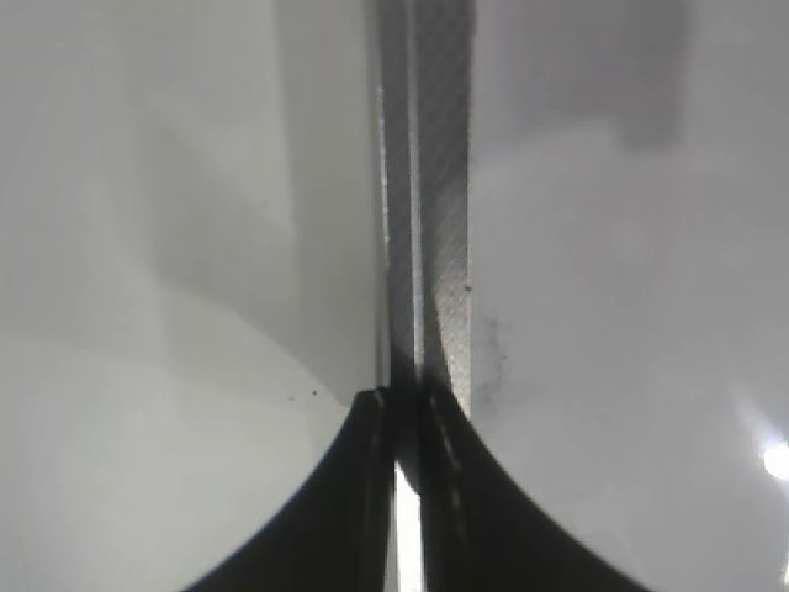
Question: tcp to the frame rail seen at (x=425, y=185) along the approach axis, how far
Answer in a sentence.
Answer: Looking down the gripper's axis, the fingertips are behind the frame rail seen at (x=425, y=185) by 0.9 centimetres.

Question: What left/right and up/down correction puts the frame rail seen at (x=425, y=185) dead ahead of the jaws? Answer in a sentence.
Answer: Relative to where the gripper currently aims, the frame rail seen at (x=425, y=185) lies 0.3 centimetres right and 5.2 centimetres up.

